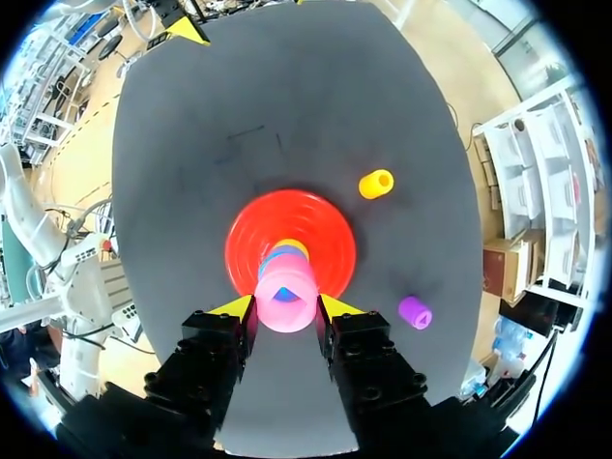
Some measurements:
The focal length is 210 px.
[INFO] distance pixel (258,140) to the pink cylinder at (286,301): 9.1 in
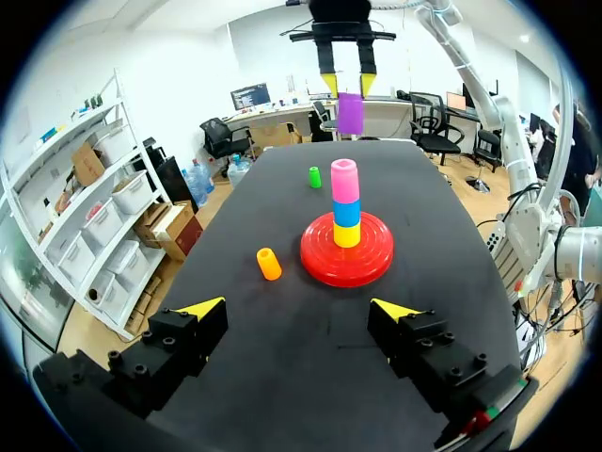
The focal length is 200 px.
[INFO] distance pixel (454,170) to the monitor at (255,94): 118.1 in
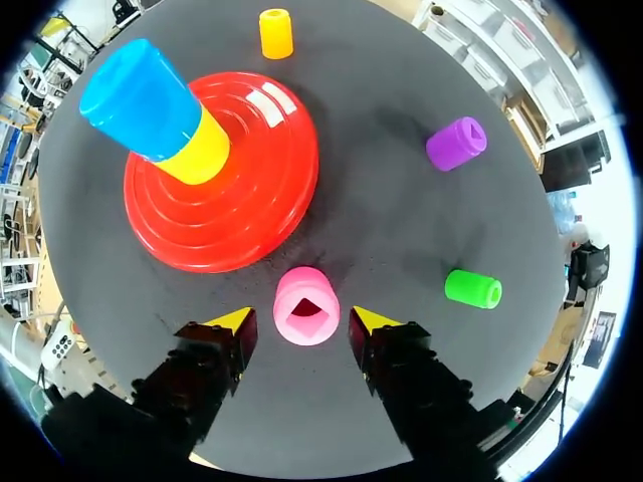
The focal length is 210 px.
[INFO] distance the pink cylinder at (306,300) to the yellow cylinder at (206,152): 4.0 in
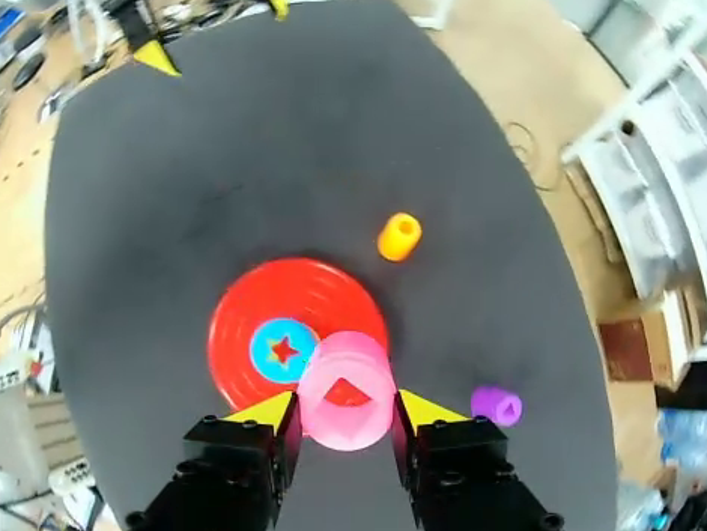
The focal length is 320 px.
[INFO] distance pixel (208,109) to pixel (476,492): 17.9 in
